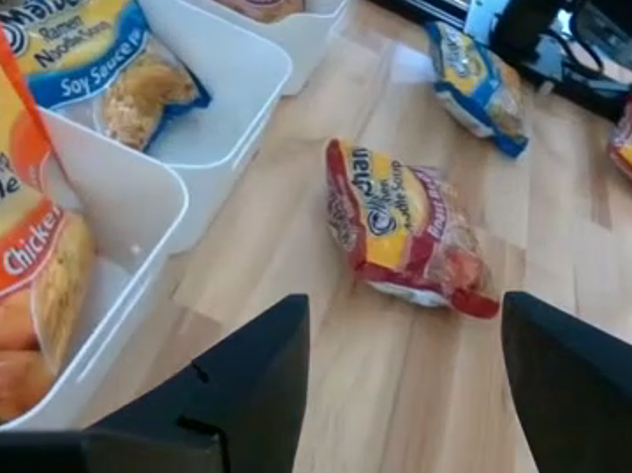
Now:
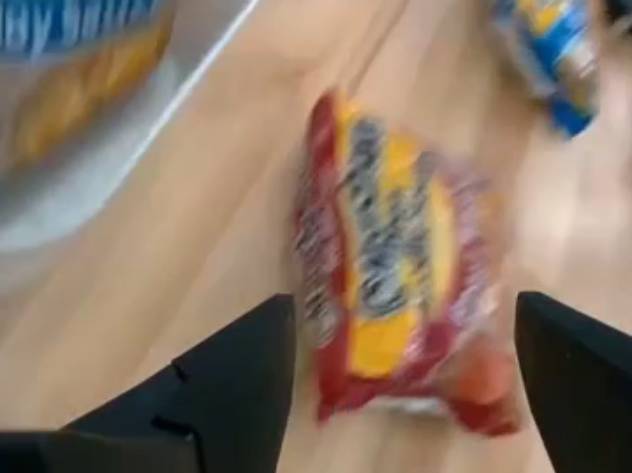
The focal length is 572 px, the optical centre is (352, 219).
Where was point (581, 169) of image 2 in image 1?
[532, 177]
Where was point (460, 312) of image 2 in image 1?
[434, 231]
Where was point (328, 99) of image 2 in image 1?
[335, 142]
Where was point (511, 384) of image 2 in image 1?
[478, 274]
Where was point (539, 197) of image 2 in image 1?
[500, 196]
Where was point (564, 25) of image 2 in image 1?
[485, 86]
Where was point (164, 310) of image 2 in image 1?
[264, 259]
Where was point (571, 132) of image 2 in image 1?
[514, 154]
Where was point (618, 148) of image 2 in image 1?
[562, 163]
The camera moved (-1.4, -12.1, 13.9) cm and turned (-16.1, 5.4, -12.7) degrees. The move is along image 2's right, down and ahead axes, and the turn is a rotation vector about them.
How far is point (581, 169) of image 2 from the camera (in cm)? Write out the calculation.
Same point in image 1: (532, 177)
Lens distortion: small
Without the rotation = (532, 177) rotated by (16.1, -5.4, 12.7) degrees = (505, 49)
Parallax in y = 49 − 169 = -120 px
Pixels from centre = 49 − 219 = -170 px
Depth = (focal length × move down − pixels from centre × move ahead) ÷ parallax = (572 × (-12.1) − (-170) × 13.9) ÷ (-120) = (-6921.2 − (-2363)) ÷ (-120) = -4558.2 ÷ (-120) = 38.0 cm
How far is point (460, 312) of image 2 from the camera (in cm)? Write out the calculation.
Same point in image 1: (434, 231)
Lens distortion: small
Without the rotation = (434, 231) rotated by (16.1, -5.4, 12.7) degrees = (395, 81)
Parallax in y = 81 − 312 = -231 px
Pixels from centre = 81 − 219 = -138 px
Depth = (focal length × move down − pixels from centre × move ahead) ÷ parallax = (572 × (-12.1) − (-138) × 13.9) ÷ (-231) = (-6921.2 − (-1918.2)) ÷ (-231) = -5003 ÷ (-231) = 21.7 cm
